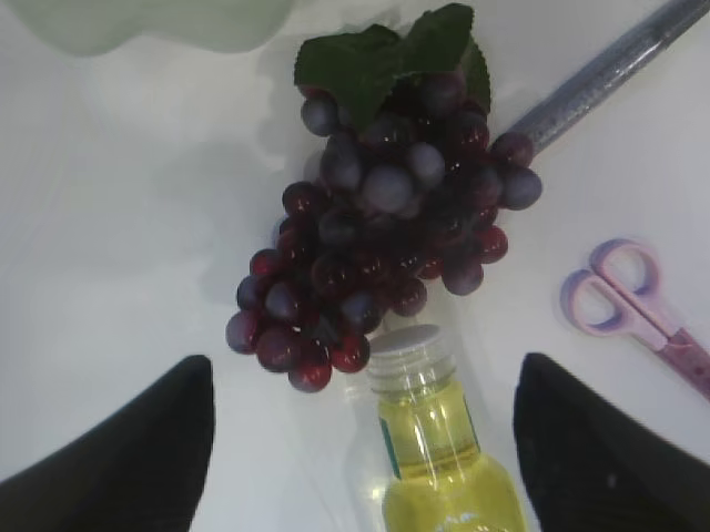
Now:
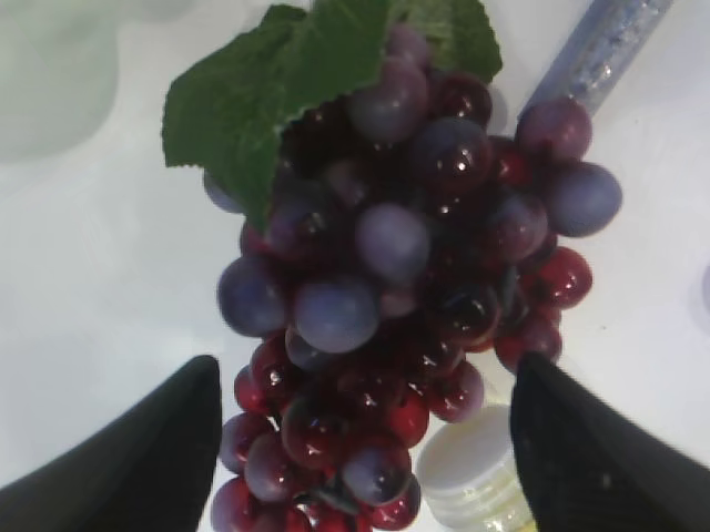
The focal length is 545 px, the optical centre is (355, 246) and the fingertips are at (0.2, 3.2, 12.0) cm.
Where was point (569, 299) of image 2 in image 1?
[493, 256]
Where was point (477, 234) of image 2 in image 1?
[462, 187]
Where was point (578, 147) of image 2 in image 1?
[525, 162]
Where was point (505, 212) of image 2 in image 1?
[484, 176]
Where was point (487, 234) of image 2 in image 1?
[469, 187]
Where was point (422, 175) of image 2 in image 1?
[449, 138]
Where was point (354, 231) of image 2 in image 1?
[406, 153]
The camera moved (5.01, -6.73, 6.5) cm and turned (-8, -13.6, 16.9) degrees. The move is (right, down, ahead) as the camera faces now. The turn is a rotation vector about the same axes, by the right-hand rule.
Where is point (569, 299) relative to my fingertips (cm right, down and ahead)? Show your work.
Same point in image 1: (493, 256)
Lens distortion: small
With the camera's turn undone = (493, 256) rotated by (8, 13.6, -16.9) degrees = (628, 112)
Parallax in y = 112 - 299 = -187 px
Pixels from centre = 112 - 246 = -134 px
Depth = (focal length * move down - pixels from centre * move ahead) / parallax = (545 * (-6.73) - (-134) * 6.5) / (-187) = (-3667.85 - (-871)) / (-187) = -2796.85 / (-187) = 15.0 cm
Right of the camera = (x - centre x) * depth / focal length = (569 - 355) * 15.0 / 545 = 5.9 cm
Down from the camera = (y - centre y) * depth / focal length = (299 - 246) * 15.0 / 545 = 1.5 cm
Offset = (right, down, depth) - fingertips = (5.9, 1.5, 15.0) - (0.2, 3.2, 12.0) = (5.7, -1.7, 3.0) cm
Would the fingertips close on that exact spot? no
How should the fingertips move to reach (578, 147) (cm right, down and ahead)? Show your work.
Same point in image 1: (525, 162)
Lens distortion: small
With the camera's turn undone = (525, 162) rotated by (8, 13.6, -16.9) degrees = (640, -6)
Parallax in y = -6 - 147 = -153 px
Pixels from centre = -6 - 246 = -252 px
Depth = (focal length * move down - pixels from centre * move ahead) / parallax = (545 * (-6.73) - (-252) * 6.5) / (-153) = (-3667.85 - (-1638)) / (-153) = -2029.85 / (-153) = 13.3 cm
Right of the camera = (x - centre x) * depth / focal length = (578 - 355) * 13.3 / 545 = 5.4 cm
Down from the camera = (y - centre y) * depth / focal length = (147 - 246) * 13.3 / 545 = -2.4 cm
Offset = (right, down, depth) - fingertips = (5.4, -2.4, 13.3) - (0.2, 3.2, 12.0) = (5.2, -5.6, 1.3) cm
Would the fingertips close on that exact spot? no
